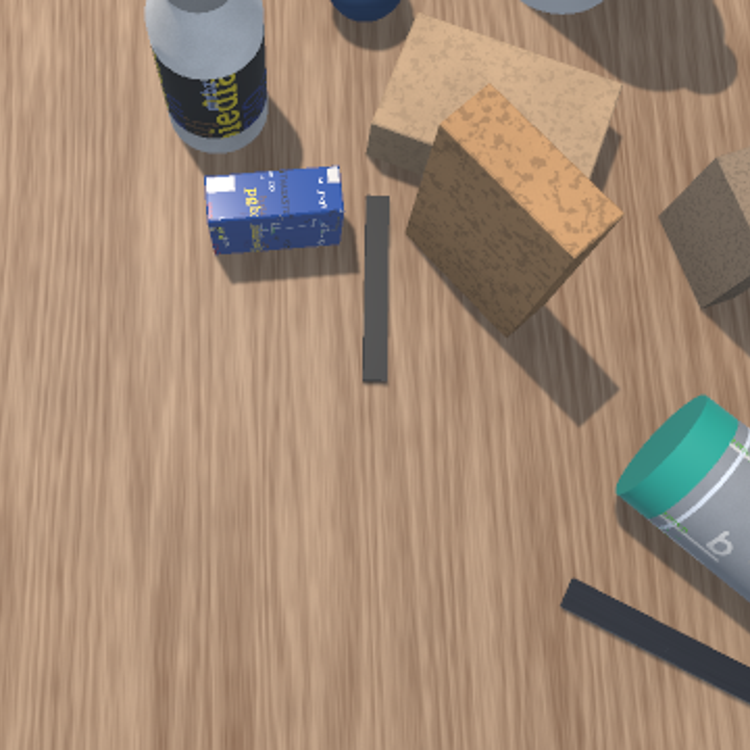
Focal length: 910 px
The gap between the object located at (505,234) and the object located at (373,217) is 0.8 centimeters.
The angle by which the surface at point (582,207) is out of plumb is 90 degrees.
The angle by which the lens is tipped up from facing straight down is 14 degrees.
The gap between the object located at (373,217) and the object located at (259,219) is 1.2 centimeters.
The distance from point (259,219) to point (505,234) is 10.6 centimeters.
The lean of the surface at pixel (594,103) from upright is 90 degrees.
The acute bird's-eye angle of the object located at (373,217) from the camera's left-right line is 89 degrees.
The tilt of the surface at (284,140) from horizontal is 0 degrees.
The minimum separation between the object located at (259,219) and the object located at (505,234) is 3.1 centimeters.
